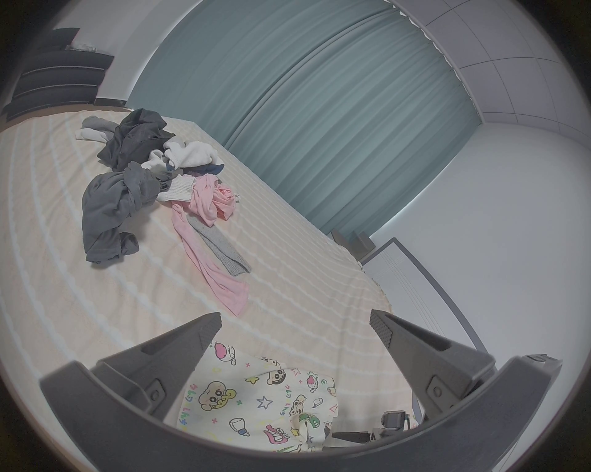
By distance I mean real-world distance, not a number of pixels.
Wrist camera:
Measure the spot at (277, 108) to the spot at (240, 319), straight line.

Estimated: 60.0in.

Report the depth value at the spot at (278, 295).

The spot at (278, 295) sits about 17.9in away.

What's the camera's distance to the spot at (245, 350)?

10.4in, roughly.

Depth of the spot at (150, 247) from the viewer?

It's 10.2in away.

